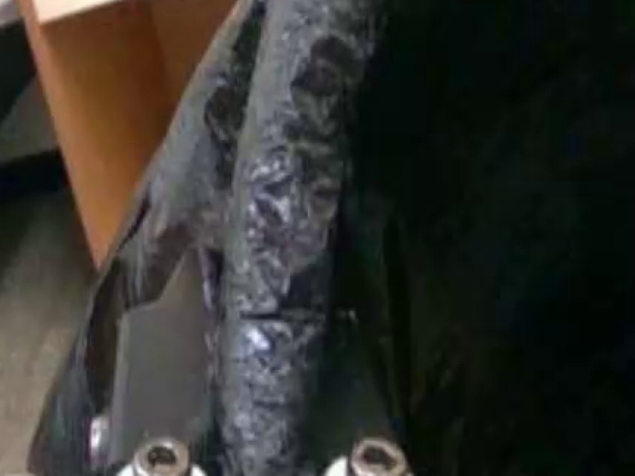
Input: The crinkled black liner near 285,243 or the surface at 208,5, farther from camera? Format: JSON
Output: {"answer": "surface at 208,5"}
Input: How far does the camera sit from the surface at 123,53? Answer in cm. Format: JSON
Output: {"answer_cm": 78.0}
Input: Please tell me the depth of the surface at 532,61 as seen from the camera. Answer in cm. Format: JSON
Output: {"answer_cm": 19.6}
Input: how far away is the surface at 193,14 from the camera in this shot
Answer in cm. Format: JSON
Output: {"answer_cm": 91.1}
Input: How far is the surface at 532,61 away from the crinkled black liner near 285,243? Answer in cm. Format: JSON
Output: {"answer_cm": 11.3}
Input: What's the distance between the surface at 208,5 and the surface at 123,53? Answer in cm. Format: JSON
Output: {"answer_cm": 15.8}
